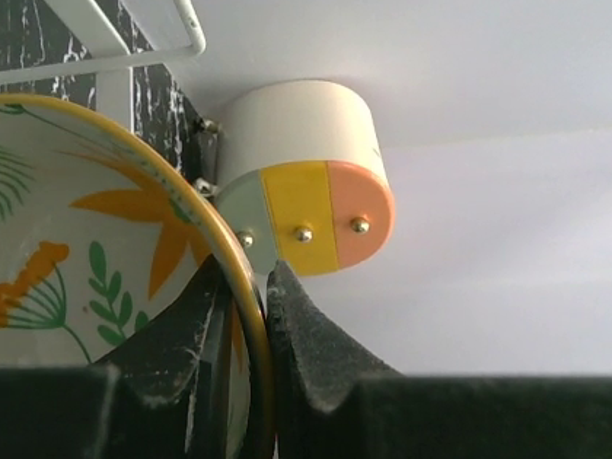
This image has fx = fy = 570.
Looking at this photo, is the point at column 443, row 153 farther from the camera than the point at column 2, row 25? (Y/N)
Y
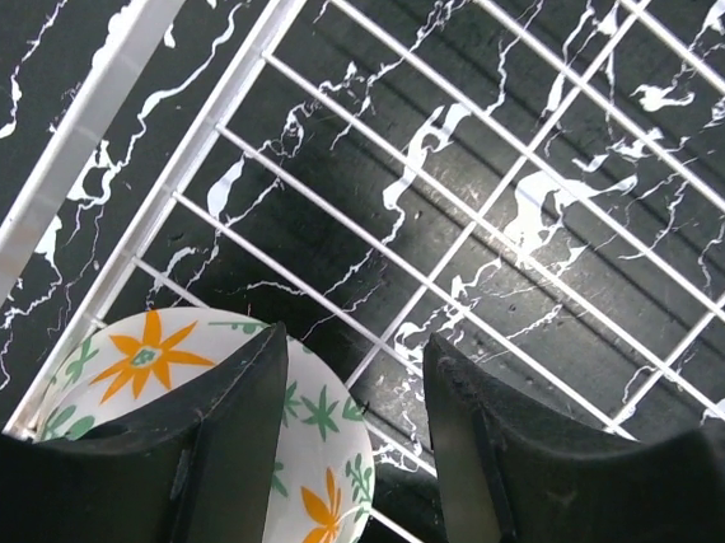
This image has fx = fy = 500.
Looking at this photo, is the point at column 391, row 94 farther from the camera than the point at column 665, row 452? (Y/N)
Y
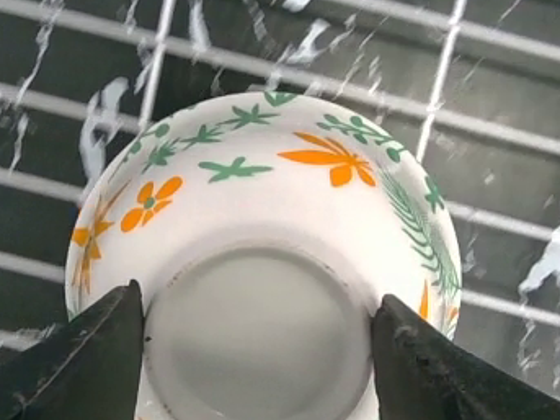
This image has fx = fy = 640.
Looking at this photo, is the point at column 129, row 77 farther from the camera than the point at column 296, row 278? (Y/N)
Y
